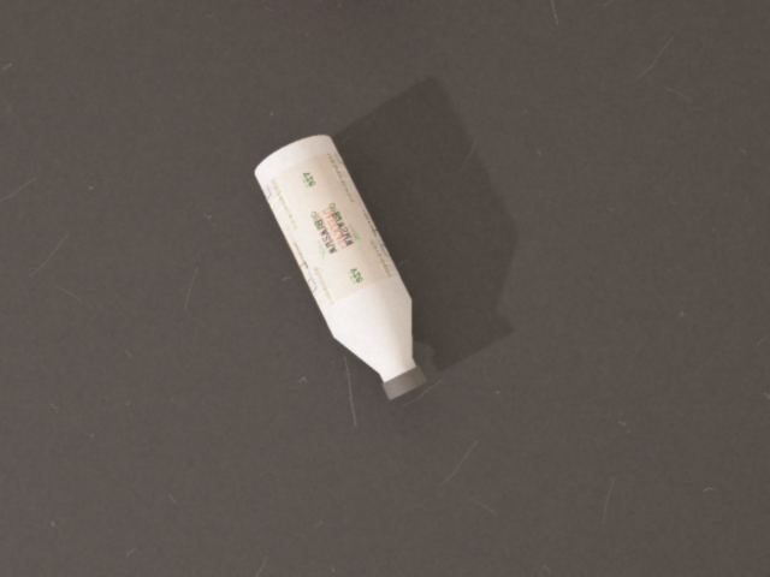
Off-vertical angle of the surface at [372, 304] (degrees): 83°
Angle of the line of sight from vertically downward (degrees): 6°
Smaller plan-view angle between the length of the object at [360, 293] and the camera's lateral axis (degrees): 64°
